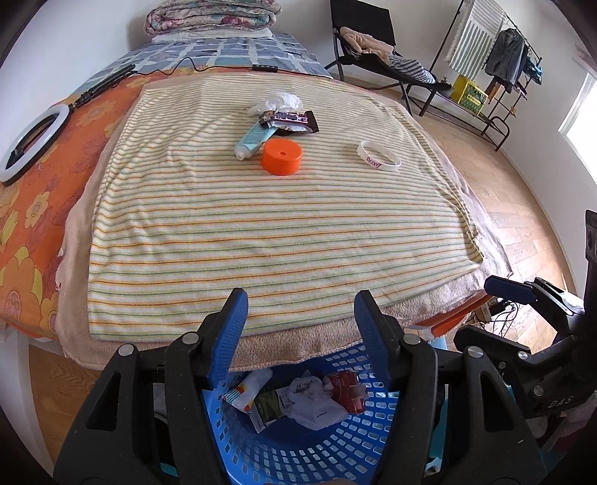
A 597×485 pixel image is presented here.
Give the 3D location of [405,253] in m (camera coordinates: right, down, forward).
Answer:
(0.121, 0.021, 0.243)

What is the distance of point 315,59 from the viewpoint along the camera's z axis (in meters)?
0.740

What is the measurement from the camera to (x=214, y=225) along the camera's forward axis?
205mm

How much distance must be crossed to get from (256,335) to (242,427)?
0.285 m

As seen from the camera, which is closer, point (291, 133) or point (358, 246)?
point (358, 246)

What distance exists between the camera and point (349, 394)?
305 mm

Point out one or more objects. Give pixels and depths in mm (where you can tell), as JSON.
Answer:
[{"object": "white wristband", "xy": [379, 157], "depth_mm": 336}, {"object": "striped towel", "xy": [261, 231], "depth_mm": 215}, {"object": "ring light", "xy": [27, 143]}, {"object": "clothes rack", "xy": [492, 56]}, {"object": "dark snack wrapper", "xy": [294, 120], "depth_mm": 301}, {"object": "black chair", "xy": [365, 20]}]

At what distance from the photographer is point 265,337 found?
0.551 feet

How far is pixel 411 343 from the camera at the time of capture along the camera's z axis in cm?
7.2

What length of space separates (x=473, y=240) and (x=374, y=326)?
0.320m

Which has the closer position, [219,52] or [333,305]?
[333,305]

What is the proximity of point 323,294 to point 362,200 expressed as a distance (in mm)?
129

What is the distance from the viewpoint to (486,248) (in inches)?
12.17

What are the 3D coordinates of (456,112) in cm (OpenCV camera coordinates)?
(173.7, -136.5, 183.1)

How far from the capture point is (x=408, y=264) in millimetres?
235

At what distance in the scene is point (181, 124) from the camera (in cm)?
27.2

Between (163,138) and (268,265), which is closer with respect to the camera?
(268,265)

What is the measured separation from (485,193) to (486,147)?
128.4 cm
